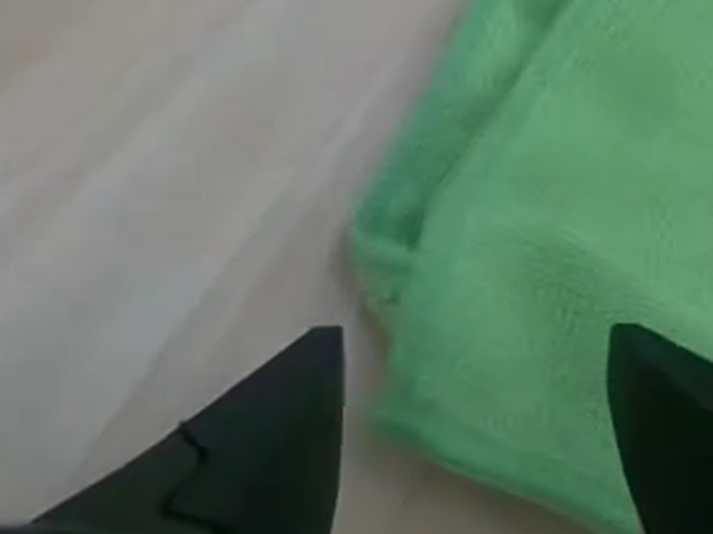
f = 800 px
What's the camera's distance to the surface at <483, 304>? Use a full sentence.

The surface at <483, 304> sits 5.5 inches from the camera.

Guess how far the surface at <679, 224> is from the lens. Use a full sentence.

The surface at <679, 224> appears at a camera distance of 6.2 inches.

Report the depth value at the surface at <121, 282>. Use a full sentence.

The surface at <121, 282> has a depth from the camera of 5.0 inches.

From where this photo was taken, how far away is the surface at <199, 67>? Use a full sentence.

Seen from the camera, the surface at <199, 67> lies at a depth of 5.5 inches.

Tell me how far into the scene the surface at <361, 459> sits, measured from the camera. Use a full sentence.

As far as I can tell, the surface at <361, 459> is 5.1 inches from the camera.

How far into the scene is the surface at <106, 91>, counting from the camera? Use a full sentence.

Along the camera's viewing axis, the surface at <106, 91> is 5.3 inches out.

